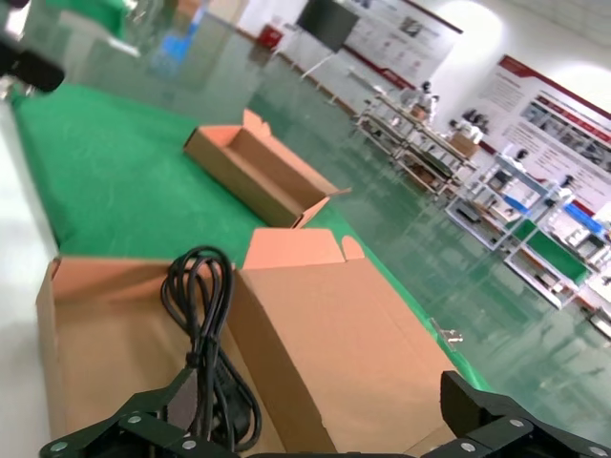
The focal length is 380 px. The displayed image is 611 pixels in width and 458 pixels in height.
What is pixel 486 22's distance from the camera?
5471mm

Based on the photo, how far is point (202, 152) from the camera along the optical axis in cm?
63.5

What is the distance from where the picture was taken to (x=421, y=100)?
5.655 m

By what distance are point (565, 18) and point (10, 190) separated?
21.357 feet

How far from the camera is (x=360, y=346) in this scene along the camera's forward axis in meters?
0.414

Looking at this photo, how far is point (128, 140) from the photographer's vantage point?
57.6 centimetres

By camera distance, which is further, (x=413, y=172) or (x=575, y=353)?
(x=413, y=172)

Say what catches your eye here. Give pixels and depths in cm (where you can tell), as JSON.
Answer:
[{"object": "box lid", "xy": [334, 353], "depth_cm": 38.5}, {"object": "cord", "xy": [205, 329]}]

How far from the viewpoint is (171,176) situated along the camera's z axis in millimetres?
571

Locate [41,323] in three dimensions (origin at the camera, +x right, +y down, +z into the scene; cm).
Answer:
(-20.6, 7.3, 28.7)

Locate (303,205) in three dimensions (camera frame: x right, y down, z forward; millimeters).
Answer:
(-9, -51, 775)

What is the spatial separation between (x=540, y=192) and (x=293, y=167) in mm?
4693

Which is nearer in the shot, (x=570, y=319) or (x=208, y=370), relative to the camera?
(x=208, y=370)

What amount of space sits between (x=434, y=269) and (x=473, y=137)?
110.26 inches

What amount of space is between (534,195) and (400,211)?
213.2 centimetres

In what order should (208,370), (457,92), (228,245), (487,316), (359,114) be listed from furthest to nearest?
(359,114) → (457,92) → (487,316) → (228,245) → (208,370)

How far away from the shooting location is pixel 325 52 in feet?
21.079

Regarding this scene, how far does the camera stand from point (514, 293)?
155.02 inches
